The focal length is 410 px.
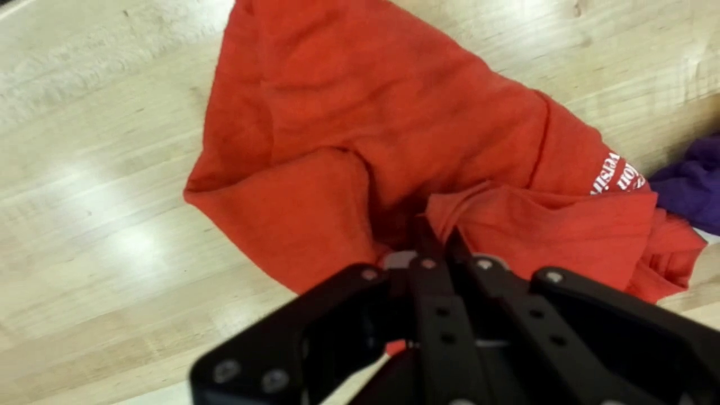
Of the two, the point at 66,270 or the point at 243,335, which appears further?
the point at 66,270

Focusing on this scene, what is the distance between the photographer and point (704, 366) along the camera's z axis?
0.088m

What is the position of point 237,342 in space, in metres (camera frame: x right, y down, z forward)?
(-0.027, 0.031, 0.090)

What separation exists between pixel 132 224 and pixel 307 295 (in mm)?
199

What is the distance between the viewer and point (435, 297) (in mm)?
102

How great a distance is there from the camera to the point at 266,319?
98mm

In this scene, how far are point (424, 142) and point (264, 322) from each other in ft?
0.379

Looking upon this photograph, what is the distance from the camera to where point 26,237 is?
0.262m

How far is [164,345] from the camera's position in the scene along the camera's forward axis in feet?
0.997

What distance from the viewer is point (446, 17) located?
0.211 meters

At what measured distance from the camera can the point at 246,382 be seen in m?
0.080

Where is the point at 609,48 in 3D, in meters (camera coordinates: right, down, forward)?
(0.132, -0.082, 0.219)

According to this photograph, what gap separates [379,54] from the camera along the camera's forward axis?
7.16 inches

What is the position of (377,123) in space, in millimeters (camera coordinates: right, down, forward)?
(8, -36, 187)

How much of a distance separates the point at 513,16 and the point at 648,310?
163 mm

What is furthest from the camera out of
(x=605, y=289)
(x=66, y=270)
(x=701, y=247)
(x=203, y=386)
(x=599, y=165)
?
(x=66, y=270)

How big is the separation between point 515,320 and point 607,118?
0.634 feet

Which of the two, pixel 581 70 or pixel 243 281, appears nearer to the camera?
pixel 581 70

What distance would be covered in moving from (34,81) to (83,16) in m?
0.047

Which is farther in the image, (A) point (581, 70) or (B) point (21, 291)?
(B) point (21, 291)

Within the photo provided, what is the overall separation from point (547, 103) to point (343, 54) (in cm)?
10.0

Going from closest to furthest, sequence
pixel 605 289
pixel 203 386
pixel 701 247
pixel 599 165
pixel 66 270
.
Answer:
1. pixel 203 386
2. pixel 605 289
3. pixel 599 165
4. pixel 701 247
5. pixel 66 270

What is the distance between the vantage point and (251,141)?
22.0cm
